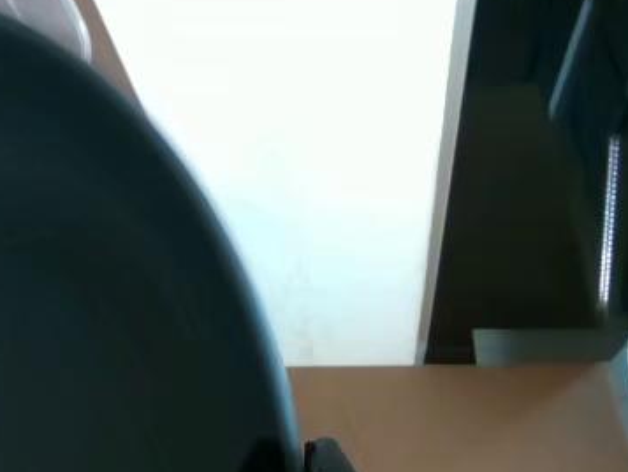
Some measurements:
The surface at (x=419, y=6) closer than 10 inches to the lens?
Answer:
No.
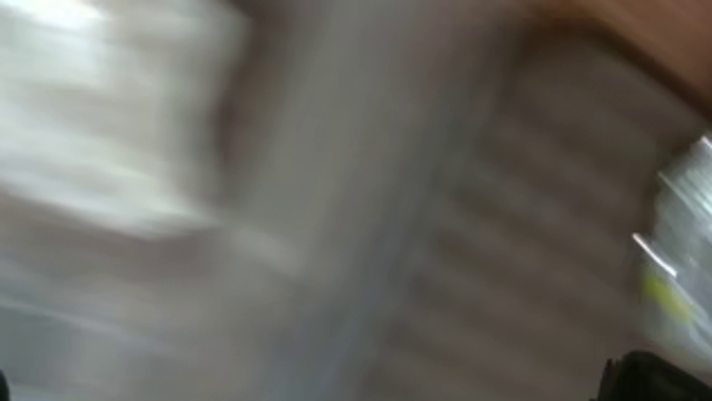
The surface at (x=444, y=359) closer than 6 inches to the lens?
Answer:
No.
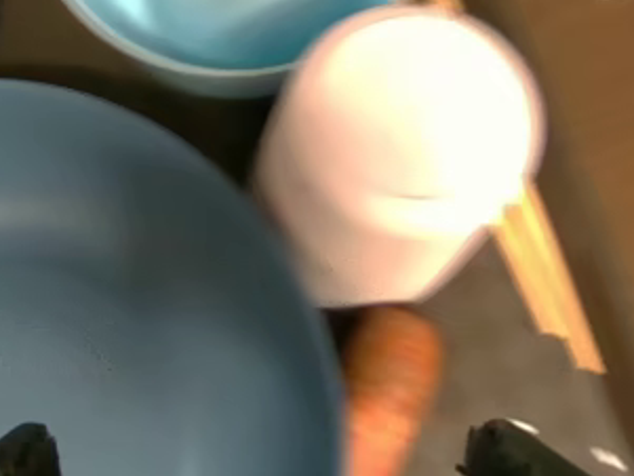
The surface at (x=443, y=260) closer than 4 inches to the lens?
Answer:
No.
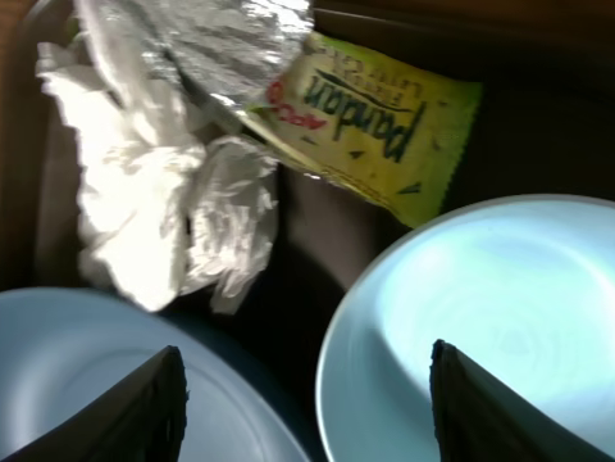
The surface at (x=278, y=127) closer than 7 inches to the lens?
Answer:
Yes.
